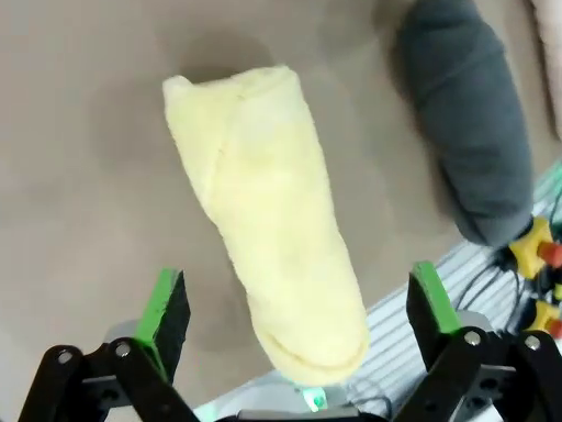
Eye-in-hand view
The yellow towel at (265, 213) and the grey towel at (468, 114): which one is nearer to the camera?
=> the yellow towel
